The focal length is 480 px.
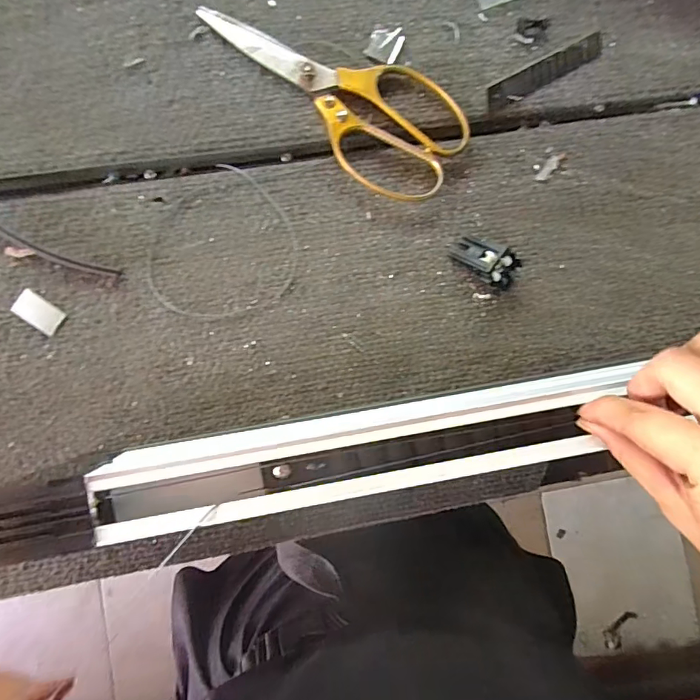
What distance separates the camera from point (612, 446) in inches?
9.43

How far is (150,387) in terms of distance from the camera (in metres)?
0.317

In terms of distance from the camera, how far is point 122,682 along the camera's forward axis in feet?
3.928

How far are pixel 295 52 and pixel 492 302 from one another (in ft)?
0.714

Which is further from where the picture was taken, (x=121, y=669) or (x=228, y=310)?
(x=121, y=669)

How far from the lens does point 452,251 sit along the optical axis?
1.112 feet

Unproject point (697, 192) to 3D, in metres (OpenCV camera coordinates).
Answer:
(0.257, -0.117, 0.358)

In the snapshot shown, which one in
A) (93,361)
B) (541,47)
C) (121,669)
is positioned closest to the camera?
(93,361)

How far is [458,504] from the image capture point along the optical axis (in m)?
0.333

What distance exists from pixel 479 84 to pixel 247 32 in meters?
0.164

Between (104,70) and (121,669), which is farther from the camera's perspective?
(121,669)

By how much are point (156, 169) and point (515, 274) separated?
257mm

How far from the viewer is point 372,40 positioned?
0.336 meters

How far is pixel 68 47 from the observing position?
0.317 metres

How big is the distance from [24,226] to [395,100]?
260 mm

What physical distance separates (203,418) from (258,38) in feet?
0.848

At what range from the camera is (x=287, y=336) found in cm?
32.7

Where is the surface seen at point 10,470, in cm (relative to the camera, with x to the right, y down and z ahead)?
(-21.7, 7.7, 30.7)

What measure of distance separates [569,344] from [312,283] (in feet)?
0.617

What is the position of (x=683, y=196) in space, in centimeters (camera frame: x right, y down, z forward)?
(24.6, -11.3, 35.7)

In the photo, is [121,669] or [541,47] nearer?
[541,47]

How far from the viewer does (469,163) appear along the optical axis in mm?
342

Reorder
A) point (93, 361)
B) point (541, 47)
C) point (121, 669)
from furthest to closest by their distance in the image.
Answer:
point (121, 669) → point (541, 47) → point (93, 361)
